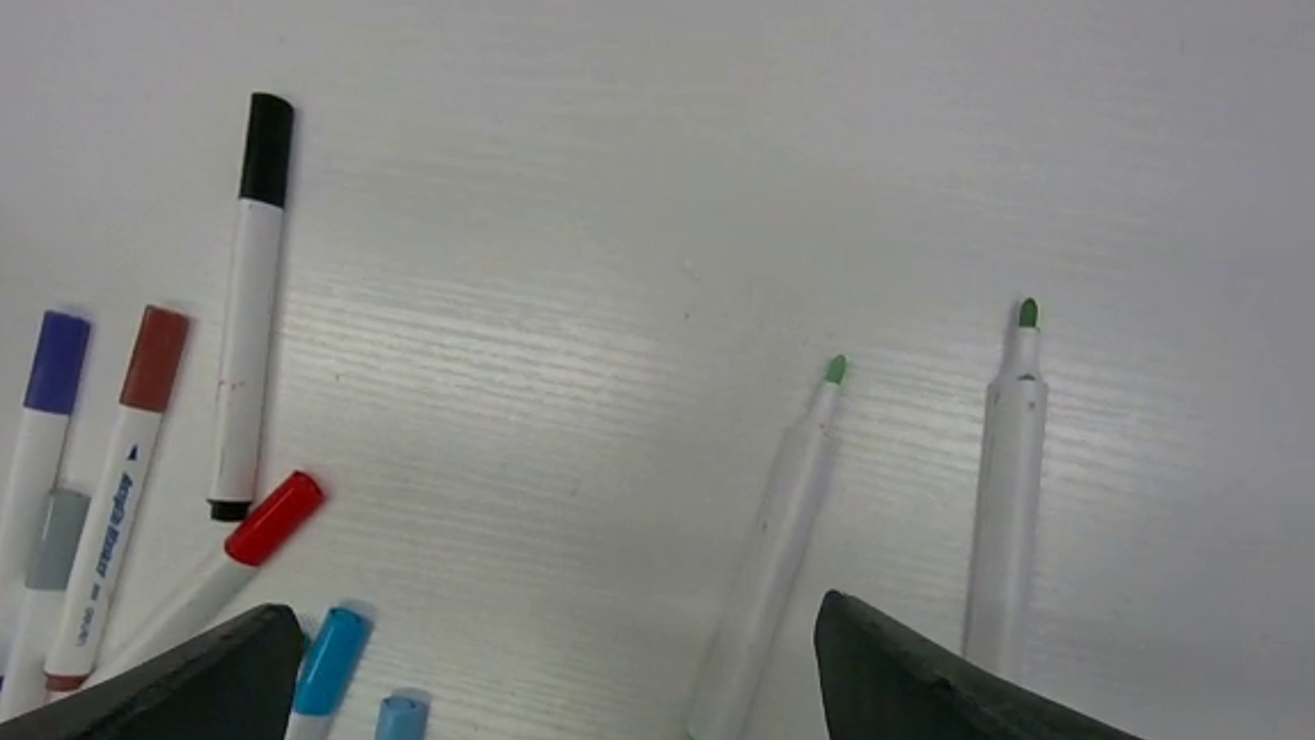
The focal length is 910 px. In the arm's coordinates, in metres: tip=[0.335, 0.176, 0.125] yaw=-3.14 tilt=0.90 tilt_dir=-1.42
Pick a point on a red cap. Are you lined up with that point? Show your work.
Red cap: at (276, 516)
Going straight down, the gripper lands at: (639, 578)
Offset right in the image ≈ -0.103 m
Offset up in the image ≈ 0.018 m
Image right, in the arm's axes = (cos(yaw), sin(yaw)) = (cos(-3.14), sin(-3.14)) = (-1.000, -0.002)
Image up, in the arm's axes = (-sin(yaw), cos(yaw)) = (0.002, -1.000)
Move = offset right × image right + offset up × image up = -0.103 × (-1.000, -0.002) + 0.018 × (0.002, -1.000) = (0.103, -0.018) m
Target = tip + move = (0.335, 0.176) + (0.103, -0.018) = (0.438, 0.158) m
Distance to move = √(0.103² + (-0.018)²) = 0.105 m
Lined up (within 0.02 m)? 0.105 ≥ 0.02, so no
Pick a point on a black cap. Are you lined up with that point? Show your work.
Black cap: at (269, 150)
Going straight down, the gripper lands at: (639, 578)
Offset right in the image ≈ -0.102 m
Offset up in the image ≈ 0.122 m
Image right, in the arm's axes = (cos(yaw), sin(yaw)) = (cos(-3.14), sin(-3.14)) = (-1.000, -0.002)
Image up, in the arm's axes = (-sin(yaw), cos(yaw)) = (0.002, -1.000)
Move = offset right × image right + offset up × image up = -0.102 × (-1.000, -0.002) + 0.122 × (0.002, -1.000) = (0.102, -0.122) m
Target = tip + move = (0.335, 0.176) + (0.102, -0.122) = (0.437, 0.054) m
Distance to move = √(0.102² + (-0.122)²) = 0.159 m
Lined up (within 0.02 m)? 0.159 ≥ 0.02, so no
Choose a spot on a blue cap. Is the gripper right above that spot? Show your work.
Blue cap: at (331, 658)
Going straight down, the gripper lands at: (639, 578)
Offset right in the image ≈ -0.088 m
Offset up in the image ≈ -0.023 m
Image right, in the arm's axes = (cos(yaw), sin(yaw)) = (cos(-3.14), sin(-3.14)) = (-1.000, -0.002)
Image up, in the arm's axes = (-sin(yaw), cos(yaw)) = (0.002, -1.000)
Move = offset right × image right + offset up × image up = -0.088 × (-1.000, -0.002) + (-0.023) × (0.002, -1.000) = (0.088, 0.023) m
Target = tip + move = (0.335, 0.176) + (0.088, 0.023) = (0.423, 0.199) m
Distance to move = √(0.088² + 0.023²) = 0.091 m
Lined up (within 0.02 m)? 0.091 ≥ 0.02, so no
